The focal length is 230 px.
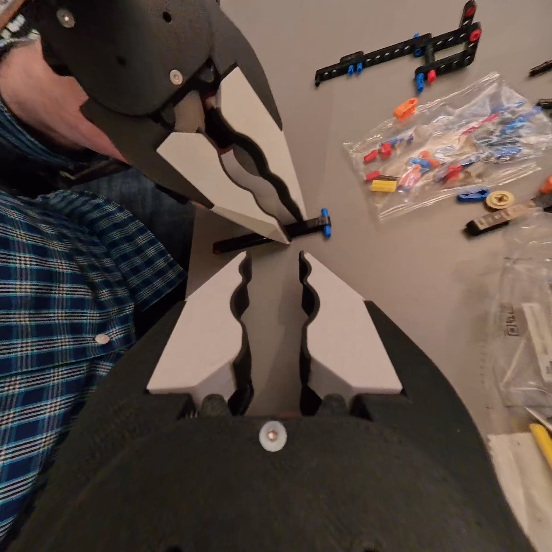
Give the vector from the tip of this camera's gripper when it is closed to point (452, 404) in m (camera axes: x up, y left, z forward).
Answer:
(-0.048, -0.045, -0.093)

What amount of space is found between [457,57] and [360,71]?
0.256 feet

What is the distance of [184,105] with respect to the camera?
0.14 meters

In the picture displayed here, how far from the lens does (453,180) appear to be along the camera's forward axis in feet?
0.51

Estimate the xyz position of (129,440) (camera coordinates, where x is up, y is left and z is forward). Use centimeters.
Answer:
(-3.7, 3.3, 5.2)

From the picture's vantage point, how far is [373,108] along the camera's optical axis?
204mm

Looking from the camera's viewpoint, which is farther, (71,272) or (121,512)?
(71,272)

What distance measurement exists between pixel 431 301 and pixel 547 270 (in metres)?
0.06

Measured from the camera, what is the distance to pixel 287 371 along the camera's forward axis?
0.496 feet

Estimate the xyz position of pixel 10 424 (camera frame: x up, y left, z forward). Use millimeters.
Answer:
(-93, 166, 145)

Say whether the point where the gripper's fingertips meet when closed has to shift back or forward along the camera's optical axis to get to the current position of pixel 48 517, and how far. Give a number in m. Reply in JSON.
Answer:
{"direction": "back", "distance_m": 0.111}

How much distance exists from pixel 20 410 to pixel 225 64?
245mm

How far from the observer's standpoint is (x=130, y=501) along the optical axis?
0.133 ft

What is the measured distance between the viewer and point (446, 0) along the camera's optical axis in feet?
0.71

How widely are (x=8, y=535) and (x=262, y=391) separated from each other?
0.596 ft

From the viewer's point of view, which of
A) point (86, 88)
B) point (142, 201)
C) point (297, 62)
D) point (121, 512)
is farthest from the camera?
point (142, 201)

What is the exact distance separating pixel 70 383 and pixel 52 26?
0.687 ft

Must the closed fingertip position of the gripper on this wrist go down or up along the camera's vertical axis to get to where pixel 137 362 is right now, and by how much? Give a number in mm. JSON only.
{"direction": "down", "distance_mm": 40}

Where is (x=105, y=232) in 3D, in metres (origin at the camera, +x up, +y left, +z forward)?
(0.055, 0.214, 0.291)

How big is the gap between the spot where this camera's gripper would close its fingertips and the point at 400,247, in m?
0.08

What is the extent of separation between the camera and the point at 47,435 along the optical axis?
0.516 ft

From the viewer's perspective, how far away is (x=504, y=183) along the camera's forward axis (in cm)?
14.5

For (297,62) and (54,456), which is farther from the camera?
(297,62)

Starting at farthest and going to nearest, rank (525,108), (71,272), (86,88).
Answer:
1. (71,272)
2. (525,108)
3. (86,88)

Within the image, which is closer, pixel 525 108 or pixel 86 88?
pixel 86 88

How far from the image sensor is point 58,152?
192 millimetres

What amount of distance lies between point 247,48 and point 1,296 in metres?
0.22
